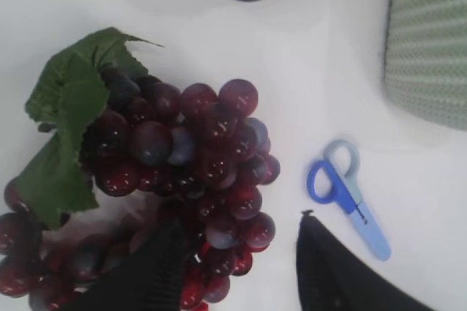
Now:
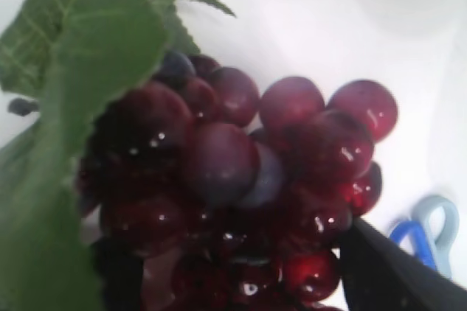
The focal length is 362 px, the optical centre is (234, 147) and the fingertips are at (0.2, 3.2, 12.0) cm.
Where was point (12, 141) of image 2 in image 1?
[45, 146]
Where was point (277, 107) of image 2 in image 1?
[187, 104]
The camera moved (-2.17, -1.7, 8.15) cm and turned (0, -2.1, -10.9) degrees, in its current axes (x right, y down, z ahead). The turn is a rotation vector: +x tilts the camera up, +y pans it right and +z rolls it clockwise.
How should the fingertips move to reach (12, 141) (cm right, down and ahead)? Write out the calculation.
Match in image 1: (45, 146)
Lens distortion: small
With the camera's turn undone = (45, 146) rotated by (0, 2.1, 10.9) degrees = (65, 112)
Parallax in x = 65 - 12 = 53 px
Pixels from centre = 65 - 234 = -169 px
Depth = (focal length × move right - pixels from centre × move ahead) / parallax = (362 × (-2.17) - (-169) × 8.15) / 53 = (-785.54 - (-1377.35)) / 53 = 591.81 / 53 = 11.2 cm
Right of the camera = (x - centre x) × depth / focal length = (12 - 234) × 11.2 / 362 = -6.9 cm
Down from the camera = (y - centre y) × depth / focal length = (141 - 147) × 11.2 / 362 = -0.2 cm
From the fingertips = (right, down, depth) - fingertips = (-6.9, -0.2, 11.2) - (0.2, 3.2, 12.0) = (-7.1, -3.4, -0.8) cm
Would closing now pinch that exact spot? no
